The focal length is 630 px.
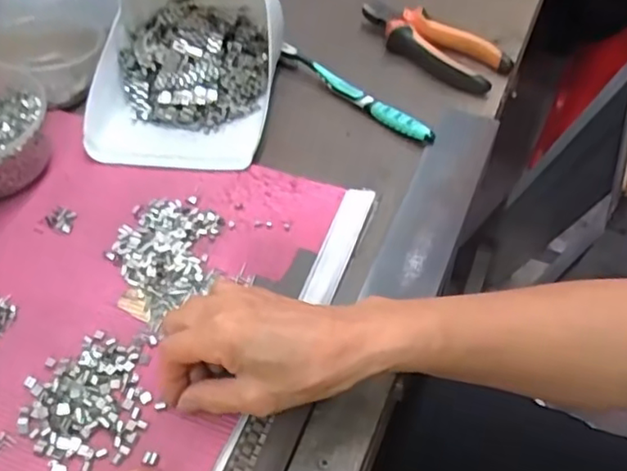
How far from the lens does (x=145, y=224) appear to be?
475mm

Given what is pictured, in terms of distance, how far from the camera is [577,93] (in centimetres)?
130.2

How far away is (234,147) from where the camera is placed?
1.711 feet

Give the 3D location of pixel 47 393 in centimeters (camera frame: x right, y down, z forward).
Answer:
(-16.9, 10.1, 39.1)

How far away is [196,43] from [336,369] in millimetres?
346

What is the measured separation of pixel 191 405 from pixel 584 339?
229 mm

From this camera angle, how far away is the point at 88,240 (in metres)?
0.474

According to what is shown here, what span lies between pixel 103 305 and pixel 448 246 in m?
0.250

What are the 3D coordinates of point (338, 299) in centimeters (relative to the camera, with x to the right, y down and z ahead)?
(1.8, 4.6, 45.2)

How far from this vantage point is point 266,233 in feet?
1.547

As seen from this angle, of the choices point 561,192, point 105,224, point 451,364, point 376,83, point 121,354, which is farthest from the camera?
point 561,192

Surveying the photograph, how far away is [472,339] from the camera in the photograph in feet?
1.168

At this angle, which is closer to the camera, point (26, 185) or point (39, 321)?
point (39, 321)

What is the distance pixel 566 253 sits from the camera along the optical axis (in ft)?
3.631

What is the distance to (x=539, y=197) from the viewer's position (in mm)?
946

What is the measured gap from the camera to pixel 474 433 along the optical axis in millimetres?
552

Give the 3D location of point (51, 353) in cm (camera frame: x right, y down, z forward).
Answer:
(-17.6, 7.9, 41.4)

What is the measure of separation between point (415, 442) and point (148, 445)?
0.272m

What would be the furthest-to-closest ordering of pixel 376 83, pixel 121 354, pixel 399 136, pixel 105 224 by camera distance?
pixel 376 83
pixel 399 136
pixel 105 224
pixel 121 354

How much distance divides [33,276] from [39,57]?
0.806ft

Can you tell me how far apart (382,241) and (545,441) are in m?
0.229

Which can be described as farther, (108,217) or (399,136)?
(399,136)
